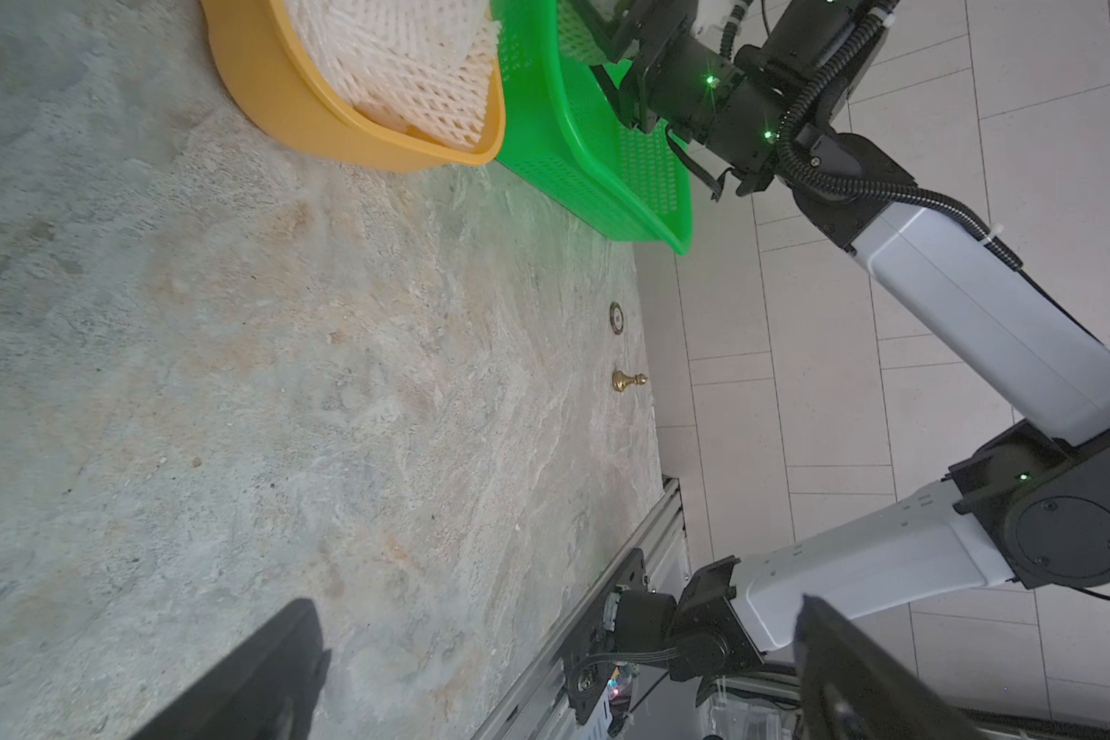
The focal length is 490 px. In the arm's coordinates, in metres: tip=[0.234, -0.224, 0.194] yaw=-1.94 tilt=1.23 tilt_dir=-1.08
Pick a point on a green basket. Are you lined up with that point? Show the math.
Green basket: at (574, 129)
Going straight down, the gripper lands at: (122, 567)
Gap right in the image ≈ 0.159 m
Gap up in the image ≈ 0.252 m
Image right, in the arm's axes = (cos(yaw), sin(yaw)) = (cos(-1.94), sin(-1.94)) = (-0.361, -0.933)
Image up, in the arm's axes = (-sin(yaw), cos(yaw)) = (0.933, -0.361)
Move = gap right × image right + gap up × image up = 0.159 × (-0.361, -0.933) + 0.252 × (0.933, -0.361) = (0.178, -0.239) m
Goal = tip + move = (0.234, -0.224) + (0.178, -0.239) = (0.412, -0.463) m
Distance to move = √(0.178² + (-0.239)²) = 0.298 m
Lined up (within 0.02 m)? 0.298 ≥ 0.02, so no
